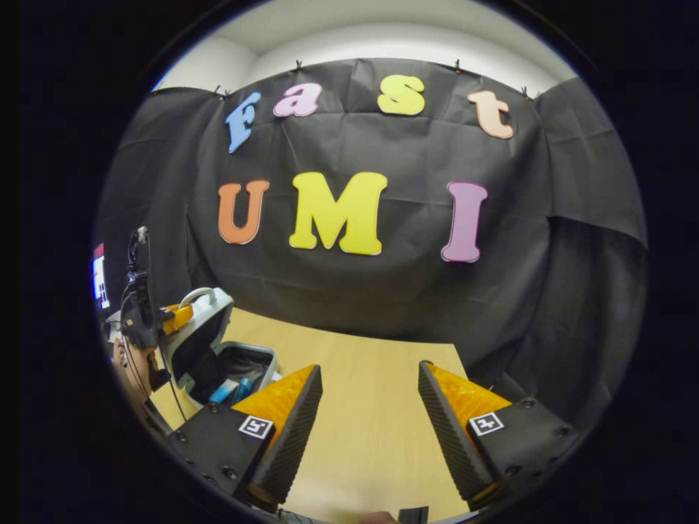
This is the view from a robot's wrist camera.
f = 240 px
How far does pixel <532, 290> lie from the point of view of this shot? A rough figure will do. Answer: ~0.75 metres
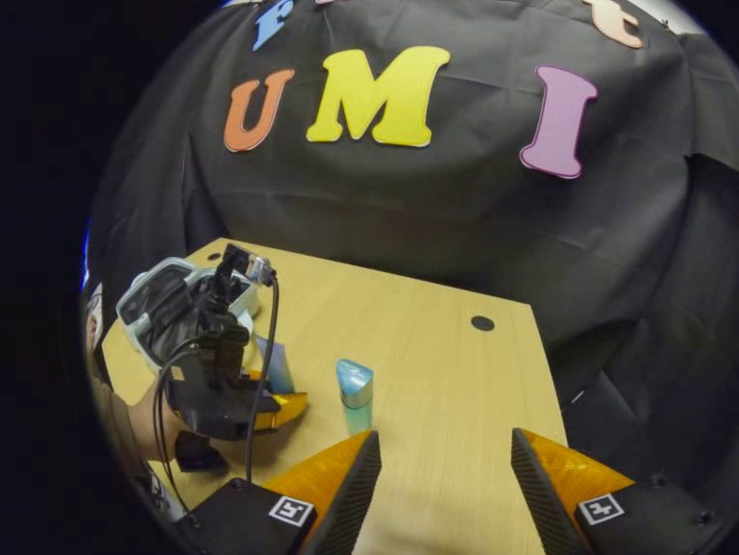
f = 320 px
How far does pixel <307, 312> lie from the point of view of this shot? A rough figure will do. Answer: ~0.64 metres
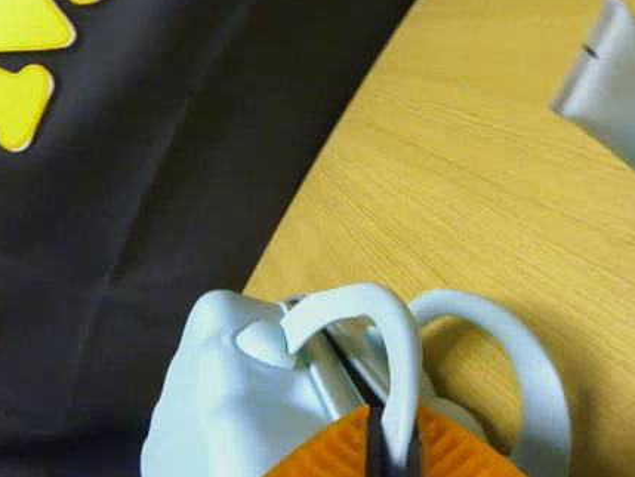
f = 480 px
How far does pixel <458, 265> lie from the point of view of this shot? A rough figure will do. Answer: ~0.31 metres
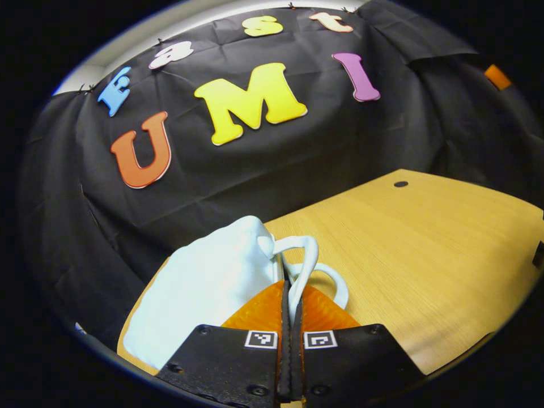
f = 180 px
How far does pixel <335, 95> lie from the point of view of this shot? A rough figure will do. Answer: ~0.52 metres
